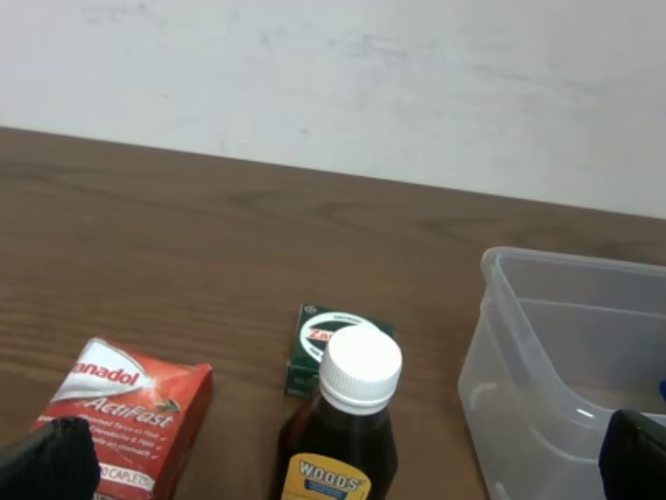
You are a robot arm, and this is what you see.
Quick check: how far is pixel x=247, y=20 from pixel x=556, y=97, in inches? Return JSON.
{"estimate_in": 12.8}
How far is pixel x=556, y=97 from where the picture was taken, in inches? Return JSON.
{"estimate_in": 21.9}
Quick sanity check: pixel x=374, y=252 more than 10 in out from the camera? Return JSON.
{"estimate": true}
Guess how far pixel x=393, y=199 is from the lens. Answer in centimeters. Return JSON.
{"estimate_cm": 58.1}
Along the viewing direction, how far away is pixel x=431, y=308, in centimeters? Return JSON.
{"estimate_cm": 42.4}
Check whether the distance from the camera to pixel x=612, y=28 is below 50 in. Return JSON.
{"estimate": true}
